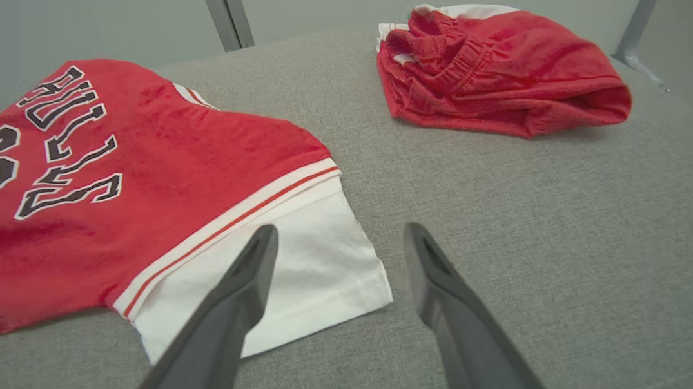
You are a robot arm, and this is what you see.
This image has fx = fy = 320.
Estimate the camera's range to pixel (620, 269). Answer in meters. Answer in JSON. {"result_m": 0.180}
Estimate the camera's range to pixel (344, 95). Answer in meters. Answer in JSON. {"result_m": 0.300}
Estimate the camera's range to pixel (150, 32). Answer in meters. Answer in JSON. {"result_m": 0.686}
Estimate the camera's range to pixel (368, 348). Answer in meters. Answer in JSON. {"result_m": 0.165}
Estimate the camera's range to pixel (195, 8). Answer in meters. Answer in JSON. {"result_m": 0.674}
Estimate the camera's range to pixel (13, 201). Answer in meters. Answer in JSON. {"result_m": 0.197}
